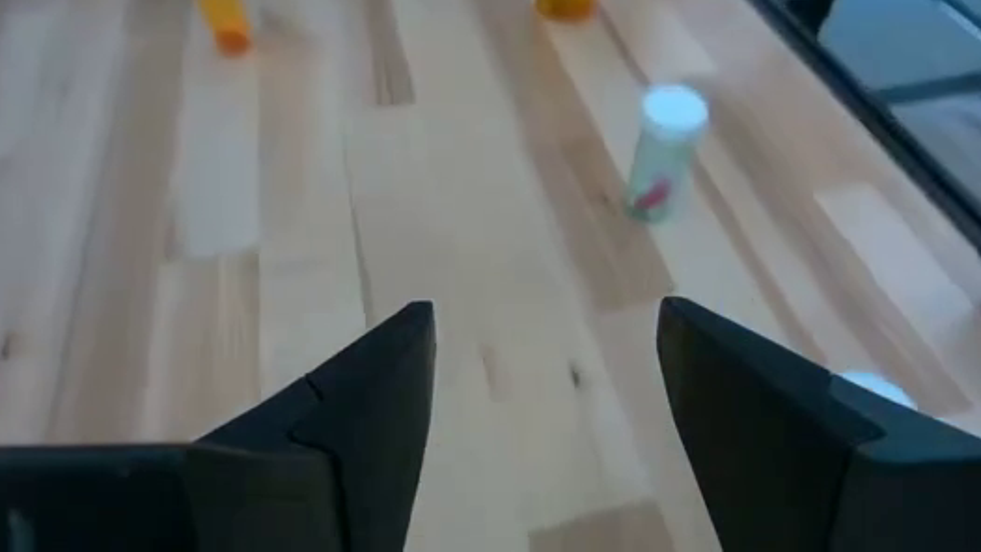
### If you faced the camera, which of your ears, right or left, would be nearer to the cap located at x=674, y=105?
Left.

### Turn this picture through a half turn: is the cap located at x=674, y=105 then on the right or left of it?
Left.

